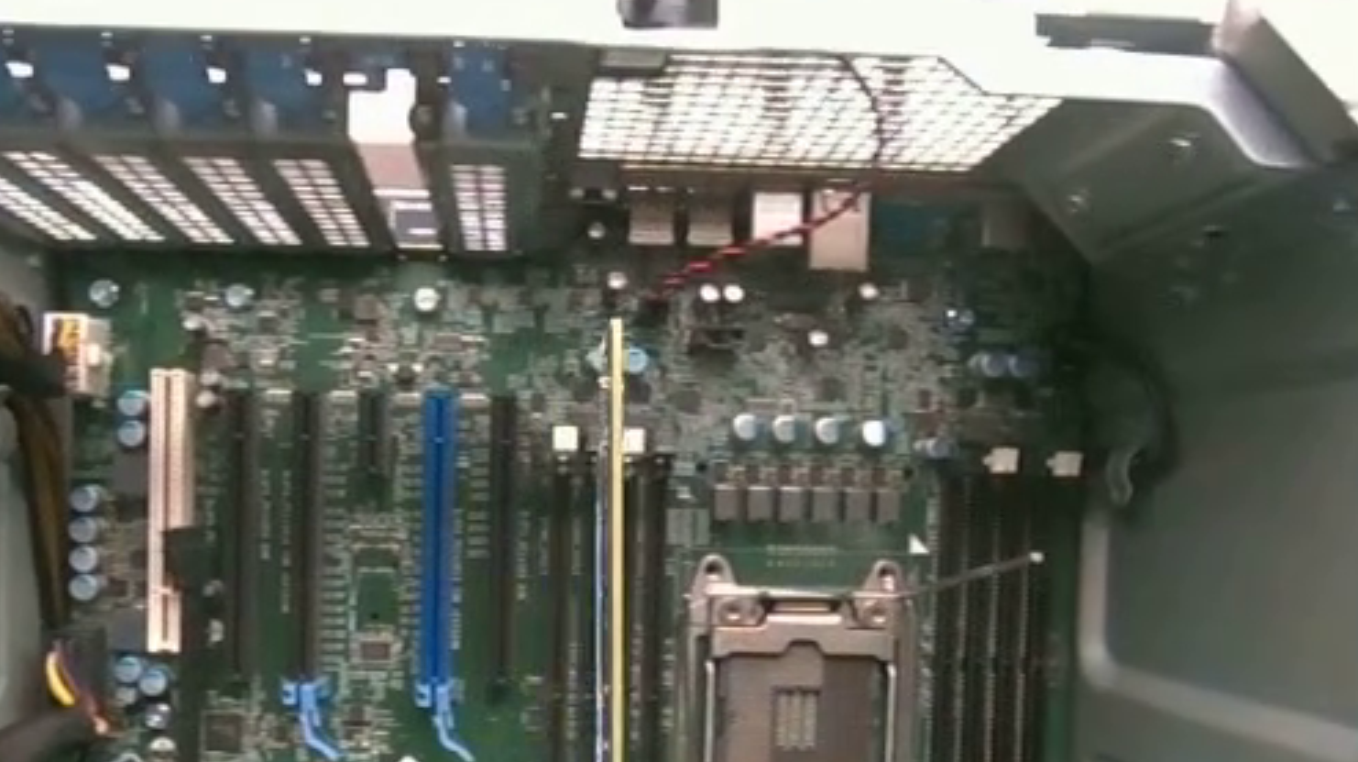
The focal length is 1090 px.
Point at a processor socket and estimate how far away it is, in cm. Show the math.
Pixel: (798, 680)
Edges: (679, 714), (910, 718)
Apparent size = sqrt((910 - 679)^2 + (718 - 714)^2) = 231 px
Physical size: about 7.5 cm
Distance from the camera = focal length * physical size / apparent size = 1090 * 7.5 / 231 = 35.4 cm
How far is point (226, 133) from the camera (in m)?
0.230
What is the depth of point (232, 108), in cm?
22.7
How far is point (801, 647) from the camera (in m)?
0.345
